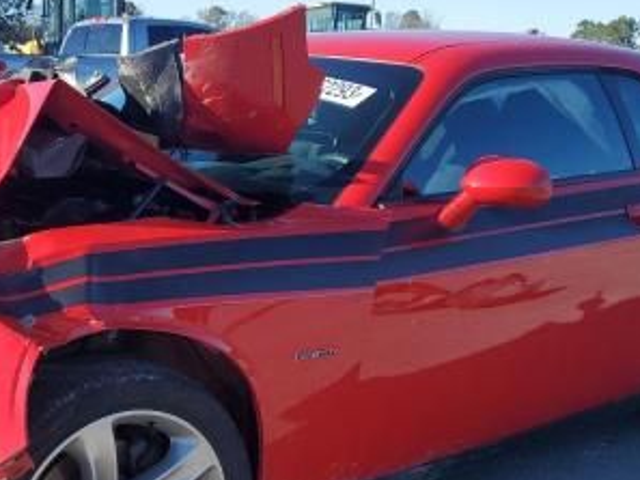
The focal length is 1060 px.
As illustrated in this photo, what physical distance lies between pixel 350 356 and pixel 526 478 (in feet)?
4.64

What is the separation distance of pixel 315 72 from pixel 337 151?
31 centimetres

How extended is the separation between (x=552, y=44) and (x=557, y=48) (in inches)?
1.7

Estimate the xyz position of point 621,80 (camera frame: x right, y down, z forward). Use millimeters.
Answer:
(1129, -595, 4227)

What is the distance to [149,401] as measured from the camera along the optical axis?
8.30 ft

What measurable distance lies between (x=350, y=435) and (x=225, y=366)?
1.68 feet

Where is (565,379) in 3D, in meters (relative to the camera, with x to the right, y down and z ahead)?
(0.84, 0.49, 3.76)

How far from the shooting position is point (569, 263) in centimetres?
363

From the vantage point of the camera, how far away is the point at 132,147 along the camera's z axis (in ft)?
9.39

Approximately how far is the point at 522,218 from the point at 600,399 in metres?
0.88

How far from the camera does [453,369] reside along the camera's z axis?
3316 millimetres

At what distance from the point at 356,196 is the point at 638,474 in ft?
6.13

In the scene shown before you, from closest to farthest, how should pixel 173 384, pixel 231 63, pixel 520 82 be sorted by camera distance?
pixel 173 384, pixel 231 63, pixel 520 82

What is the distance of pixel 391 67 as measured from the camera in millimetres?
3638

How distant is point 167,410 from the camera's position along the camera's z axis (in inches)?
101

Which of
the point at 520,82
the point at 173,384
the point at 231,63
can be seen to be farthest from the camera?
the point at 520,82

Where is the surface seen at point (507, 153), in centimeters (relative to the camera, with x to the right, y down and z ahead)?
(61, -28, 364)

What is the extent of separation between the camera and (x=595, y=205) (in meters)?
3.82

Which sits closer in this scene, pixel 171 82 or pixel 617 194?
pixel 171 82

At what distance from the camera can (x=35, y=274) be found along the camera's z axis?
2.44 meters

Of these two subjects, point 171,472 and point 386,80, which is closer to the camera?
point 171,472

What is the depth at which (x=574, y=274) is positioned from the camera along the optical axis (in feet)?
12.0

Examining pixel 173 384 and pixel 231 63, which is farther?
pixel 231 63
